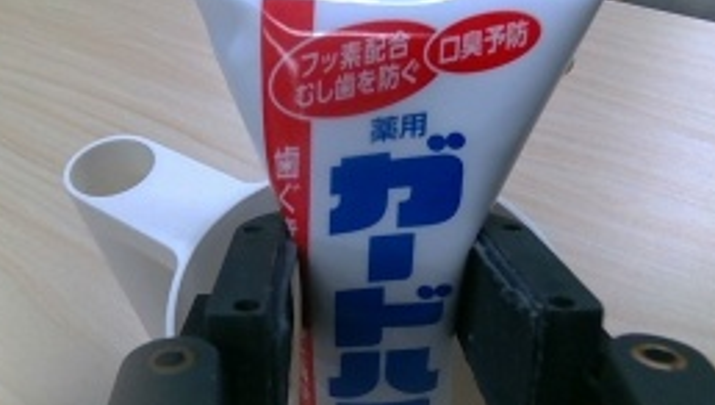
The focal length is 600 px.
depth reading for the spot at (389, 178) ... 8 cm.
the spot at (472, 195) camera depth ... 8 cm.
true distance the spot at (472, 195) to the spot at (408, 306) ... 2 cm.
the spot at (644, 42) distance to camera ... 35 cm.
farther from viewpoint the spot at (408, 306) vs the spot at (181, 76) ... The spot at (181, 76).
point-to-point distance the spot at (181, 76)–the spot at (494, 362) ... 29 cm.
